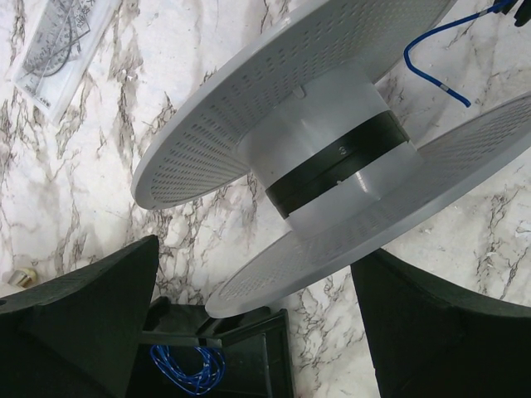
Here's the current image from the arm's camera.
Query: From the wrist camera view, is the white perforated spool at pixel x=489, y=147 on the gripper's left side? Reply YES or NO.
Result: NO
